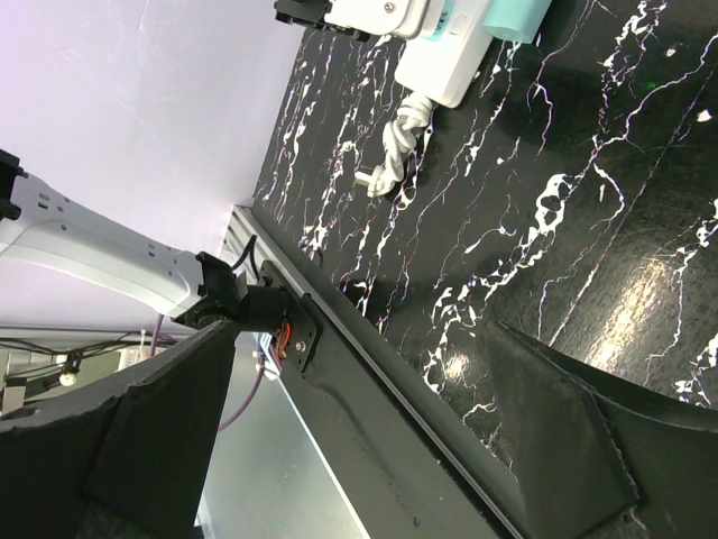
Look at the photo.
- From the wrist camera's view, on which side of the gripper, left or right, could another object sit without sharing the power strip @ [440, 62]'s side?
- left
- If only the right half of the picture were blacked out, would the teal plug be mostly blacked out too?
- yes
- Scanning this image left to right, as in English, would you reach the teal plug after or before the centre?
- after
